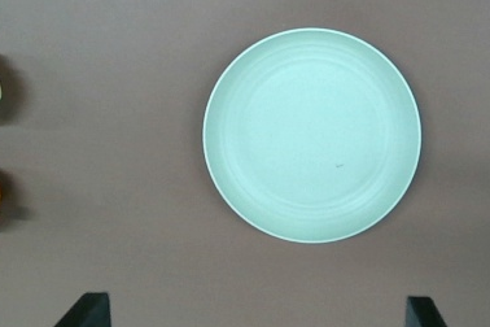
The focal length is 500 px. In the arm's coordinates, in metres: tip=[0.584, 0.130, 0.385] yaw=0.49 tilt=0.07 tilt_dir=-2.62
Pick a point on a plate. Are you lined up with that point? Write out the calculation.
Plate: at (311, 134)
Going straight down, the gripper lands at: (307, 137)
Error right in the image ≈ 0.005 m
Error up in the image ≈ 0.004 m
Image right, in the arm's axes = (cos(yaw), sin(yaw)) = (cos(0.49), sin(0.49)) = (0.882, 0.471)
Image up, in the arm's axes = (-sin(yaw), cos(yaw)) = (-0.471, 0.882)
Move = error right * image right + error up * image up = 0.005 * (0.882, 0.471) + 0.004 * (-0.471, 0.882) = (0.003, 0.006) m
Target = tip + move = (0.584, 0.130) + (0.003, 0.006) = (0.587, 0.136) m
Distance to move = sqrt(0.003^2 + 0.006^2) = 0.007 m
Lined up (within 0.02 m)? 0.007 < 0.02, so yes
